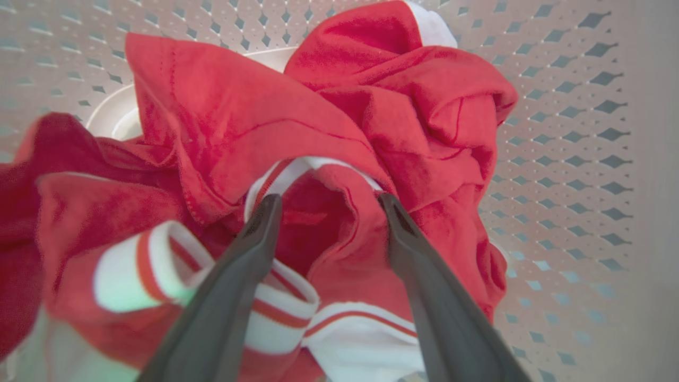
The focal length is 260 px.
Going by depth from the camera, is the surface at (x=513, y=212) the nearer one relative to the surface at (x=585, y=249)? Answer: Nope
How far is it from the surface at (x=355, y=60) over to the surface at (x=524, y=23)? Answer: Approx. 8.6cm
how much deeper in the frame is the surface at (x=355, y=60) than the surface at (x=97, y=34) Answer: Approx. 5.1cm
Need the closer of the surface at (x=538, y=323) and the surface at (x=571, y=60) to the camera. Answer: The surface at (x=571, y=60)
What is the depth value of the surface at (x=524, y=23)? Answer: Approx. 11.9cm
